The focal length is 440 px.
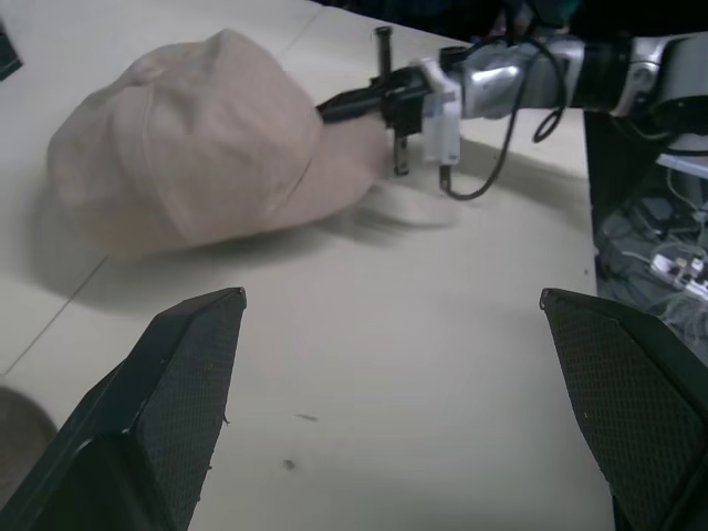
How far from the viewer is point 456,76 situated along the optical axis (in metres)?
0.36

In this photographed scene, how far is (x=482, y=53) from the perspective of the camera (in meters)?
0.37

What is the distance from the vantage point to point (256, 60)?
344 millimetres

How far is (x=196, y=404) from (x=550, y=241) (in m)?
0.40

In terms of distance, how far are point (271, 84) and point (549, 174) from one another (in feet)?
1.01

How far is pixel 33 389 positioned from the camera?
282 mm

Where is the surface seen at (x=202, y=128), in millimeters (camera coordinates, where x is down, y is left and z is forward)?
(-98, 106, 305)

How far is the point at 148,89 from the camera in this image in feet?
1.09

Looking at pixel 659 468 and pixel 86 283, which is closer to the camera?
pixel 659 468

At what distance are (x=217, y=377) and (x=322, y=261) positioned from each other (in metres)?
0.29

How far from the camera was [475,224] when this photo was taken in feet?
1.36

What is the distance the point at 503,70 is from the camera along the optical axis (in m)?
0.36

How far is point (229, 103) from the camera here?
0.32 m

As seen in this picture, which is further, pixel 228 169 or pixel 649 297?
pixel 649 297

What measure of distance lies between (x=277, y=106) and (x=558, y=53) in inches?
9.36

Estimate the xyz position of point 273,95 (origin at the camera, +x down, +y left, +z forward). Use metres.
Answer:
(-0.132, 0.061, 0.334)

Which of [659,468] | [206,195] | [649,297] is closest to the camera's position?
[659,468]

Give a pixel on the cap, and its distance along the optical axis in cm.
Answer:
(188, 143), 30.2 cm
